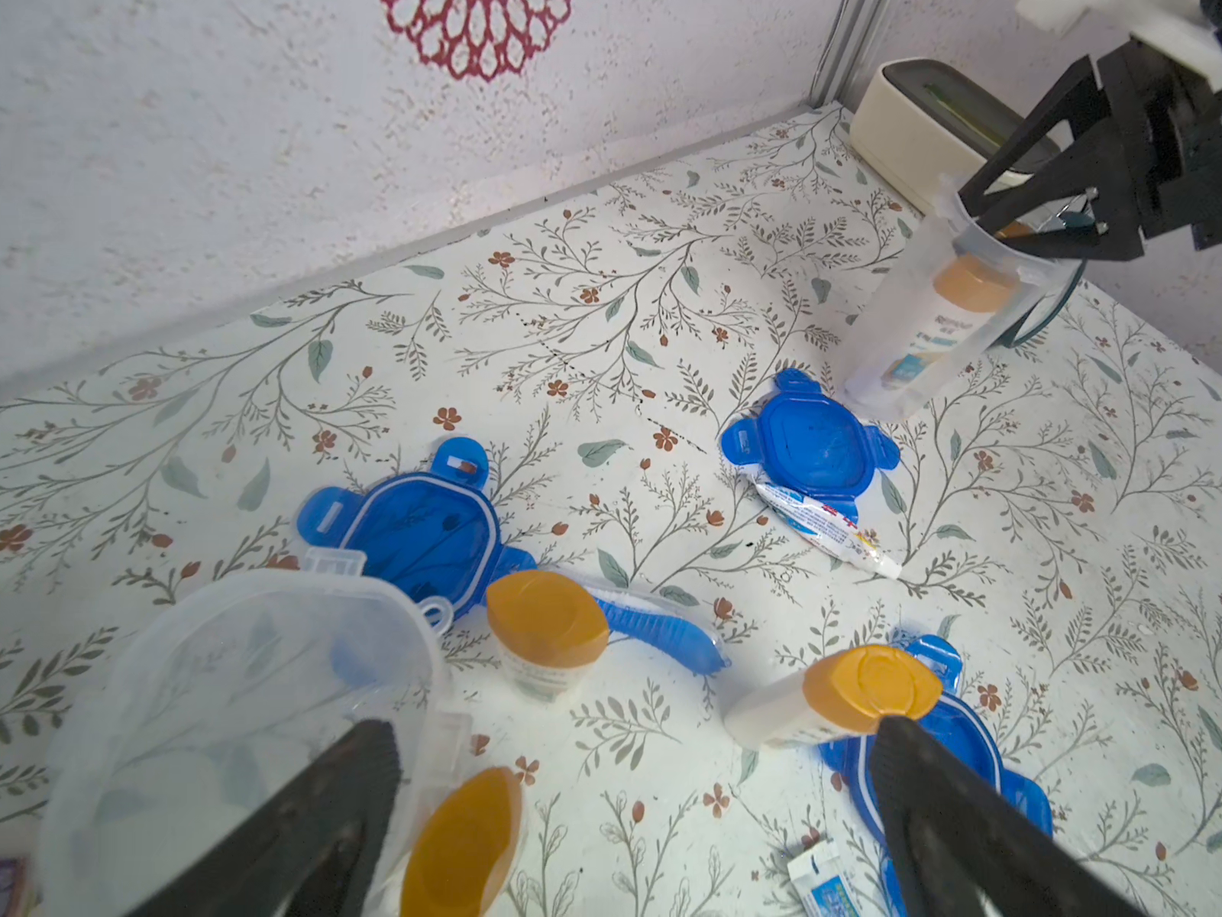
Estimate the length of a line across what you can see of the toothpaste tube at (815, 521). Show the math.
Physical size ≈ 10.8 cm
Edge pixels: (750, 479), (899, 575)
Size in pixels = √((899 − 750)² + (575 − 479)²) = 177 px
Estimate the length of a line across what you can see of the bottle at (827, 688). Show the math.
Physical size ≈ 2.8 cm
Edge pixels: (819, 661), (843, 737)
Size in pixels = √((843 − 819)² + (737 − 661)²) = 80 px
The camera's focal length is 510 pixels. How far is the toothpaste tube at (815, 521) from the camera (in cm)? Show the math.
Depth = focal length × physical size / size in pixels = 510 × 10.8 / 177 = 31.1 cm
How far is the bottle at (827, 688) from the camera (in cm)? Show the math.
Depth = focal length × physical size / size in pixels = 510 × 2.8 / 80 = 17.9 cm
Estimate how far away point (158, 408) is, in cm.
29.7
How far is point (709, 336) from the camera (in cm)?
39.0
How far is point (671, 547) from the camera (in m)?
0.302
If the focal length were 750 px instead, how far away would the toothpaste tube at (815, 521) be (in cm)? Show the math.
Depth = focal length × physical size / size in pixels = 750 × 10.8 / 177 = 45.8 cm
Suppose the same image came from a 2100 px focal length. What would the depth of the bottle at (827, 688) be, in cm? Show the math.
Depth = focal length × physical size / size in pixels = 2100 × 2.8 / 80 = 73.5 cm
